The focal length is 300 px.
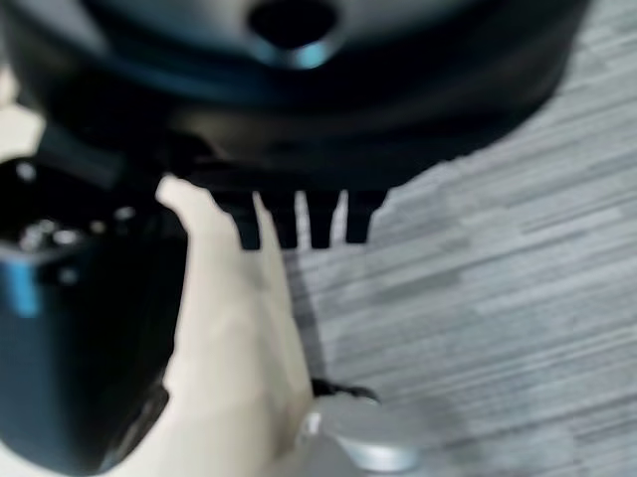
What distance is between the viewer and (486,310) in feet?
2.040

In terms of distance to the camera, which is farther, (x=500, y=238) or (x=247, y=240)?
(x=500, y=238)

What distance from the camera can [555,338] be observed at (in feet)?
1.904

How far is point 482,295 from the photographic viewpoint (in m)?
0.630

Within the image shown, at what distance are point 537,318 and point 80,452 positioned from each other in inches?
28.68

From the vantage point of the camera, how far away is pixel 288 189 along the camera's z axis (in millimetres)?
84

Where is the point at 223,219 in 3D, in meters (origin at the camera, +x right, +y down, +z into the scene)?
(-0.098, -0.031, 0.313)

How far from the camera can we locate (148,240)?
0.063 meters

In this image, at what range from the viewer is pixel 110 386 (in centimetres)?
6.5

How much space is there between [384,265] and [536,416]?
1.310ft

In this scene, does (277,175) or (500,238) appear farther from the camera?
(500,238)

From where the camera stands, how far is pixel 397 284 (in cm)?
67.8

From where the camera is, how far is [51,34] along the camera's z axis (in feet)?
0.130

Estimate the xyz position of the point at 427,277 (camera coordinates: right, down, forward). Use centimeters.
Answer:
(24.4, 6.4, 66.4)

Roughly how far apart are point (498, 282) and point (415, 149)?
0.680m

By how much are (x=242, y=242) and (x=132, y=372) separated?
66 mm

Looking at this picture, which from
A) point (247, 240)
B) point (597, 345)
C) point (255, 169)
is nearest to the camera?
point (255, 169)
